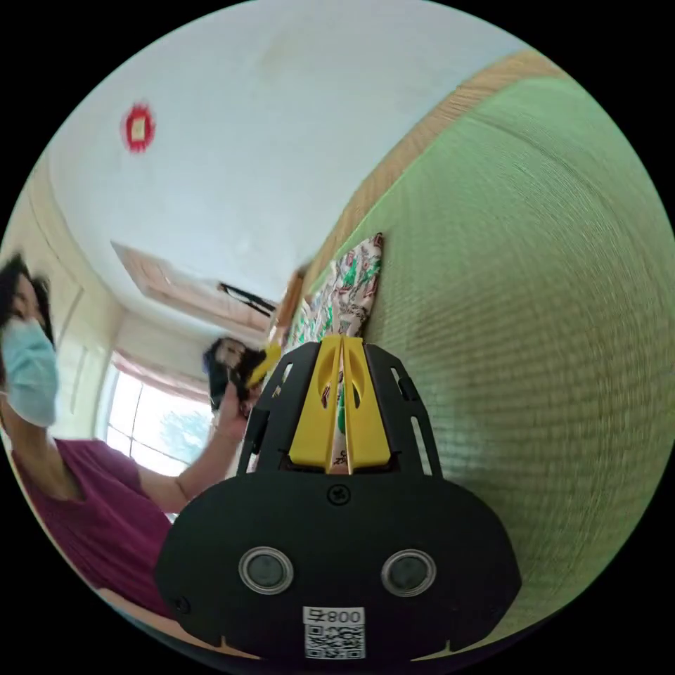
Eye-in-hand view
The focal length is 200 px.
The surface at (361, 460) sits 5.9 cm from the camera.
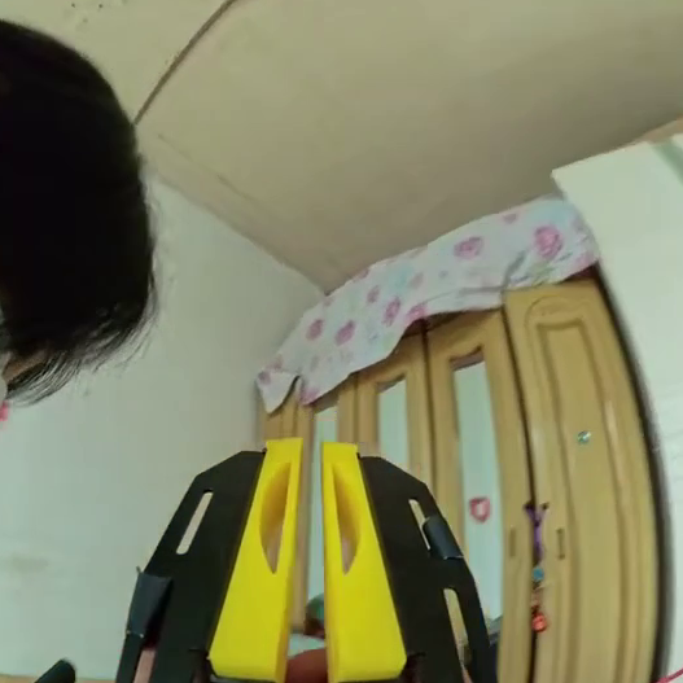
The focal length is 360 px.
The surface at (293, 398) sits 258.2 cm from the camera.
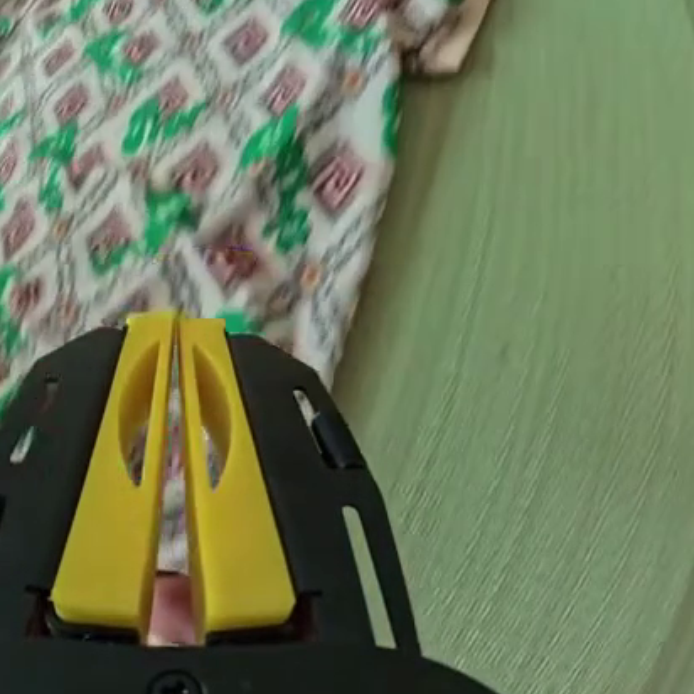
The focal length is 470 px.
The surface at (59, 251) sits 33.3 cm from the camera.
